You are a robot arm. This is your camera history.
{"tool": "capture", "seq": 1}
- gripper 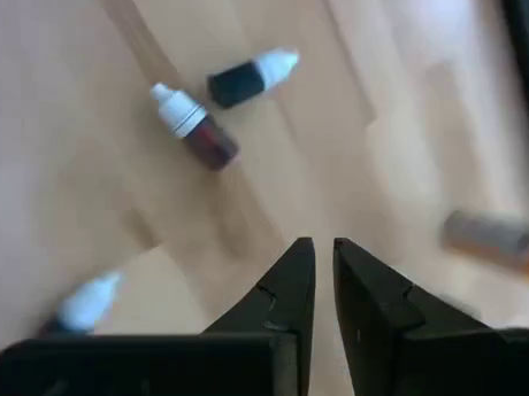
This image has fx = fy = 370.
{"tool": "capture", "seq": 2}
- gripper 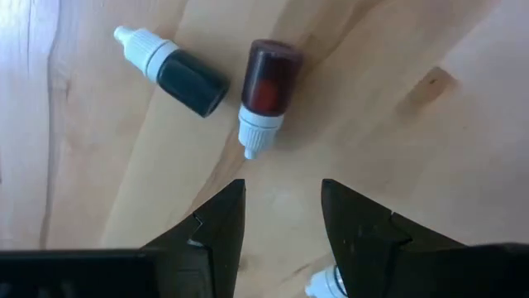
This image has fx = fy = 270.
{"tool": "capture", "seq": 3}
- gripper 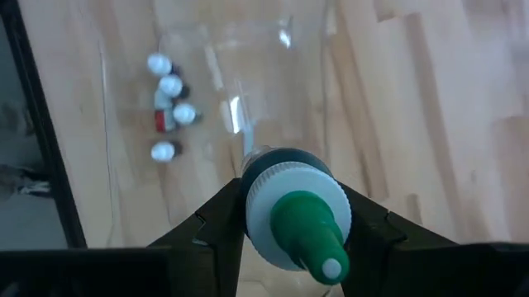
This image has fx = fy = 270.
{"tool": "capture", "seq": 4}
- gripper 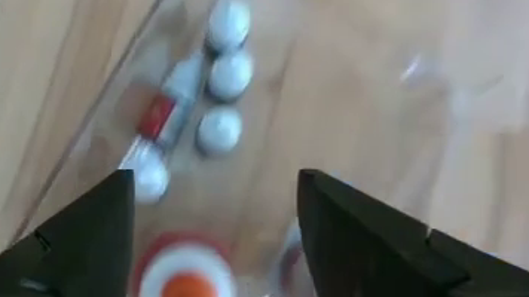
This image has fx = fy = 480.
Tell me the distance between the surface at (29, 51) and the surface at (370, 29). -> ~18.1 cm
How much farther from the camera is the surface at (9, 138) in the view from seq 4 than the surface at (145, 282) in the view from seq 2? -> 18.6 cm
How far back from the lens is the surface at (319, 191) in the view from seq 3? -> ~7.8 cm
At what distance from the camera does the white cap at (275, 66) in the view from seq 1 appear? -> ~18.9 cm
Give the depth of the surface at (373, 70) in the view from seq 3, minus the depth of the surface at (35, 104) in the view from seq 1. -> 10.7 cm
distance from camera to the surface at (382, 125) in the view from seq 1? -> ~23.0 cm
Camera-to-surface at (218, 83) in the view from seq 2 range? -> ~10.7 cm
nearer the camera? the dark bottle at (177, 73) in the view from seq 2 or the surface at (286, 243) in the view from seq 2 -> the dark bottle at (177, 73) in the view from seq 2
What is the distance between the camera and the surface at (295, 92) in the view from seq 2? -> ~10.9 cm
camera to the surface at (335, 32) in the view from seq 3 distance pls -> ~27.8 cm
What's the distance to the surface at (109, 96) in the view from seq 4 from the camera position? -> ~23.5 cm
